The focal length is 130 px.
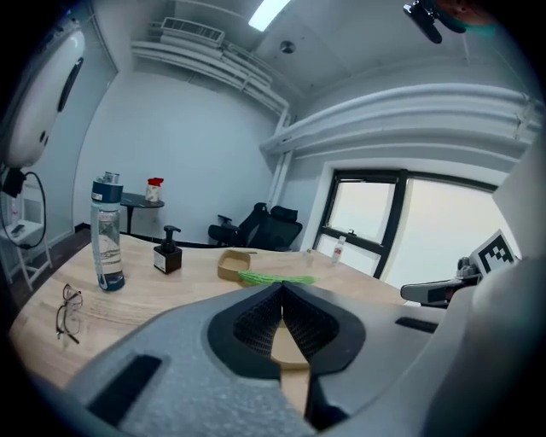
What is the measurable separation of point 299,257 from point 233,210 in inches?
61.16

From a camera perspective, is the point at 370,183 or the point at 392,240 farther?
the point at 370,183

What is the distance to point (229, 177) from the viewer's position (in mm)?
1921

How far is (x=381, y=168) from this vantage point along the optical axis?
118.8cm

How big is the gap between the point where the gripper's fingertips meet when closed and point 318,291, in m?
0.032

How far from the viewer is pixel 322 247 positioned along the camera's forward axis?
1.723m

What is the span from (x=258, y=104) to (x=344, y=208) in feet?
7.583

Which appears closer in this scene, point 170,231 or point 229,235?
point 170,231

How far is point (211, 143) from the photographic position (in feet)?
5.432

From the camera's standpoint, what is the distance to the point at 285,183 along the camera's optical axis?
2164mm

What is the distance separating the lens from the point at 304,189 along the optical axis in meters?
1.768

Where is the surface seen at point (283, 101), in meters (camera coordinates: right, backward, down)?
(0.117, -1.620, -1.853)

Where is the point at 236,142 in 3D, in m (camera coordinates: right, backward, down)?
(-0.636, -1.860, -1.235)

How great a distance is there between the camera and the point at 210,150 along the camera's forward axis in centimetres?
167.2

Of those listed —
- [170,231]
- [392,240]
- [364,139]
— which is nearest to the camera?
[170,231]

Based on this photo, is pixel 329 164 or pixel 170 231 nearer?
pixel 170 231

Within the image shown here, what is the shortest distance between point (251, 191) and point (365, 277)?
77.69 inches

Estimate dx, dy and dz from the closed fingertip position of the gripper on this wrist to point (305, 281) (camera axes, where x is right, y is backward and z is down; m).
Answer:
(0.101, -0.331, 0.177)

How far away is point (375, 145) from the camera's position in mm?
1053

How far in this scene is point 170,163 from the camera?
1399 millimetres

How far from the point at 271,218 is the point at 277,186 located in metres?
0.635

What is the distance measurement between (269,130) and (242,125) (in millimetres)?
516

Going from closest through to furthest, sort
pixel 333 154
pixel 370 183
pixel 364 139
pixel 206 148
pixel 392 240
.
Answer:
pixel 392 240 < pixel 364 139 < pixel 370 183 < pixel 333 154 < pixel 206 148

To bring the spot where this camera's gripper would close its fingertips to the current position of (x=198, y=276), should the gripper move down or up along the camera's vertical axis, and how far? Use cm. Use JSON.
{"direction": "down", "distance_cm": 12.8}

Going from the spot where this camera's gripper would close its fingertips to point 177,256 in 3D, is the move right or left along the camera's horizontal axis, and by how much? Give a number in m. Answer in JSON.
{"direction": "left", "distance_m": 0.310}

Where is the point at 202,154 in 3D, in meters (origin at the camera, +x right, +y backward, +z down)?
(-1.073, -1.627, -0.931)

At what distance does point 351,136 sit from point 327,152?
0.416 meters
